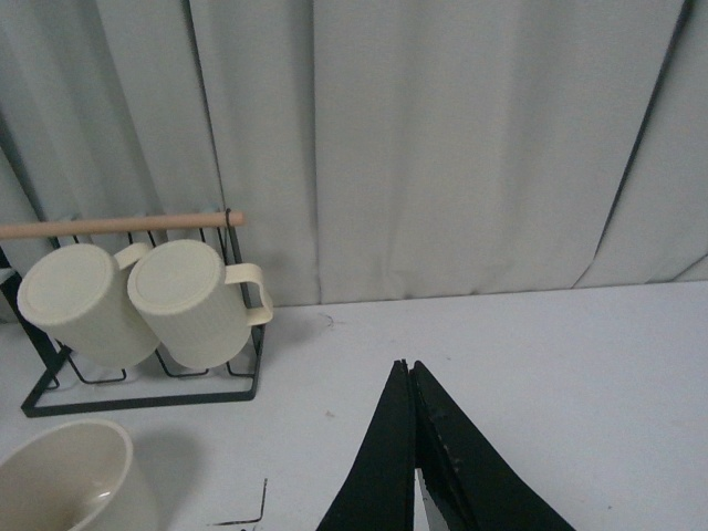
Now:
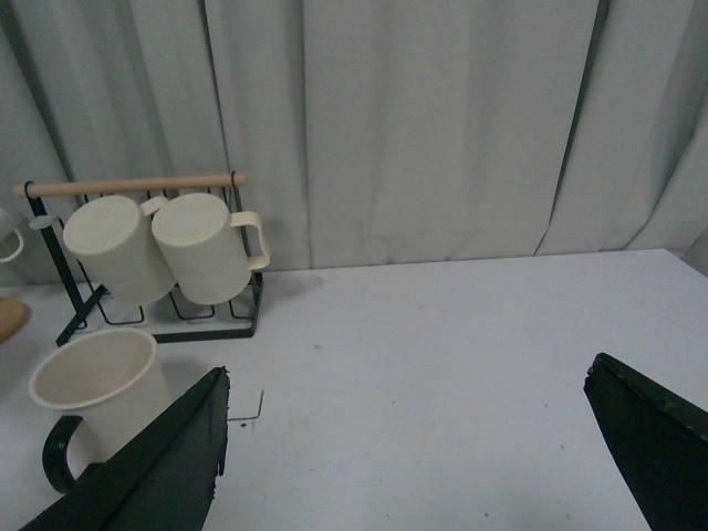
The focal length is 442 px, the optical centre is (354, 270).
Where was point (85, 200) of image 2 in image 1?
[53, 239]
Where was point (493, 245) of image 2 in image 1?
[529, 278]
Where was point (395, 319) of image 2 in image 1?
hidden
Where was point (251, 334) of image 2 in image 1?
[251, 397]
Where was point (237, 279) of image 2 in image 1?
[234, 340]
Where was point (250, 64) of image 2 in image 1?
[248, 78]
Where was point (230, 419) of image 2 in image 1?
[227, 523]
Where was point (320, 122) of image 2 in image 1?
[333, 145]
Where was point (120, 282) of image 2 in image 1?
[91, 349]
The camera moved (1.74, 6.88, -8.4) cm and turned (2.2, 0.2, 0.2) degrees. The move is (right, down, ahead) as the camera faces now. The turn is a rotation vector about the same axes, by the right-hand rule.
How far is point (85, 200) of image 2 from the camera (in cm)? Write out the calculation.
In image 1: (53, 239)
Lens distortion: small
With the camera's turn undone = (53, 239) rotated by (-2.2, -0.2, -0.2) degrees = (51, 257)
Disparity in y = 257 − 200 = 57 px
Pixels from centre = 257 − 270 = -13 px
Depth = (focal length × move down − pixels from centre × move ahead) ÷ disparity = (442 × 6.88 − (-13) × (-8.4)) ÷ 57 = (3040.96 − 109.2) ÷ 57 = 2931.76 ÷ 57 = 51.4 cm
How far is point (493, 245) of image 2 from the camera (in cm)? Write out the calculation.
In image 1: (529, 278)
Lens distortion: small
With the camera's turn undone = (529, 278) rotated by (-2.2, -0.2, -0.2) degrees = (528, 294)
Disparity in y = 294 − 245 = 49 px
Pixels from centre = 294 − 270 = 24 px
Depth = (focal length × move down − pixels from centre × move ahead) ÷ disparity = (442 × 6.88 − 24 × (-8.4)) ÷ 49 = (3040.96 − (-201.6)) ÷ 49 = 3242.56 ÷ 49 = 66.2 cm
